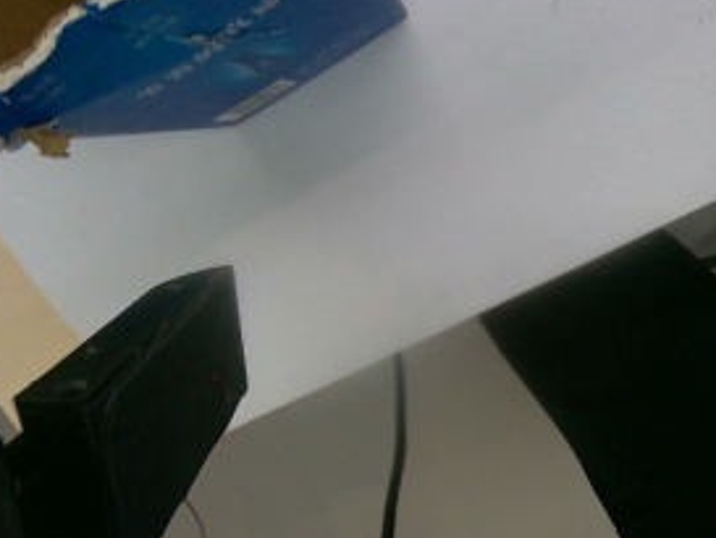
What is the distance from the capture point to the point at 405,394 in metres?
0.951

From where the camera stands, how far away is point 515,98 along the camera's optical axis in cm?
24.5

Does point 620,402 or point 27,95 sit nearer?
point 27,95

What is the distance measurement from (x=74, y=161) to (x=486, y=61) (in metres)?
0.194

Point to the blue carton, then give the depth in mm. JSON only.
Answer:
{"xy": [232, 45], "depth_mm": 152}

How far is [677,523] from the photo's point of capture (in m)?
0.365

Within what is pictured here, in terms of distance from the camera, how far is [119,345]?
7.6 cm

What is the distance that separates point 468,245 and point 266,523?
969 mm

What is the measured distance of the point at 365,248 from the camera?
0.274 m

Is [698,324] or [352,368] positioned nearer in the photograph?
[352,368]

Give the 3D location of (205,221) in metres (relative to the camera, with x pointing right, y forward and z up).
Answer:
(-0.070, 0.279, 0.022)

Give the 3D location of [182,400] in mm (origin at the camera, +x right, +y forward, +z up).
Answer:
(-23, 81, -18)

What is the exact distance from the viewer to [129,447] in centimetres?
6.9

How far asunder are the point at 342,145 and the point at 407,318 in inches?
3.50

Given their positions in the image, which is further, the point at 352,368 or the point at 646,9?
the point at 352,368

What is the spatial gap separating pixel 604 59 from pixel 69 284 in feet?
0.902

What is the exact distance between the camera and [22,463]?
66 mm

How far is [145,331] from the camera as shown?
0.256 ft
